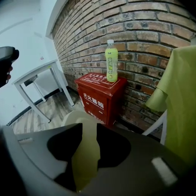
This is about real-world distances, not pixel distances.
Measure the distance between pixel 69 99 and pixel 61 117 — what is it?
31.9 centimetres

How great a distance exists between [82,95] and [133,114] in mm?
502

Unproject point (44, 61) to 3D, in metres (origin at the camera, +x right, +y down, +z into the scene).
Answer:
(-1.119, -0.795, 0.801)

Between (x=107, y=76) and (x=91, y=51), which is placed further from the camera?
(x=91, y=51)

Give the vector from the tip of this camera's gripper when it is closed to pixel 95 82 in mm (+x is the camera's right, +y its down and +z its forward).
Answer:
(6, -145, 249)

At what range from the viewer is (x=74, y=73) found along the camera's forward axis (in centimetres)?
80.6

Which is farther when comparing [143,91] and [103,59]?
[103,59]

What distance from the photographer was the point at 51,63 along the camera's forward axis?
46.5cm

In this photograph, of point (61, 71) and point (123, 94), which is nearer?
point (123, 94)

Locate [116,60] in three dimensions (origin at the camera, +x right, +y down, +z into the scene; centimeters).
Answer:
(9.9, -18.5, 25.6)

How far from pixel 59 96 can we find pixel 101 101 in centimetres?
130.2

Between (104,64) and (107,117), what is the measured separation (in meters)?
0.403

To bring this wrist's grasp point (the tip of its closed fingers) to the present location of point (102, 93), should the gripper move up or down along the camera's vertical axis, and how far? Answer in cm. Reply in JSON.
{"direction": "up", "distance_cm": 7.0}

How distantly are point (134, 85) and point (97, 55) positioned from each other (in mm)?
356

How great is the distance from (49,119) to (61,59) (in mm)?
1135

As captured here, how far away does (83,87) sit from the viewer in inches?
16.36

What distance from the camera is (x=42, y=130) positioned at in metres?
0.579

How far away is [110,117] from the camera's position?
0.412m

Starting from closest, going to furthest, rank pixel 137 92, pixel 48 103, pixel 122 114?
pixel 137 92
pixel 122 114
pixel 48 103

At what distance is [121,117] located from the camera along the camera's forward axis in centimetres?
61.5

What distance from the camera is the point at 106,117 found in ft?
1.378

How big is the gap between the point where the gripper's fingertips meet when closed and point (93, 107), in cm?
37.9

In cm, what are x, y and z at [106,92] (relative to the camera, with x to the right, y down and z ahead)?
(4.0, -2.7, 27.6)

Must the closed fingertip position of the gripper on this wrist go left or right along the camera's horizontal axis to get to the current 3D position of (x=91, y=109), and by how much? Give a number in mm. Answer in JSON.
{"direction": "left", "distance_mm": 38}

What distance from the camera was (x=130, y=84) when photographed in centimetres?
36.5

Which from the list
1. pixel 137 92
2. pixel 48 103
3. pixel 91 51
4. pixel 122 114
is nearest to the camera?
pixel 137 92

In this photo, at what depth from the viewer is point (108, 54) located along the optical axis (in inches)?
9.30
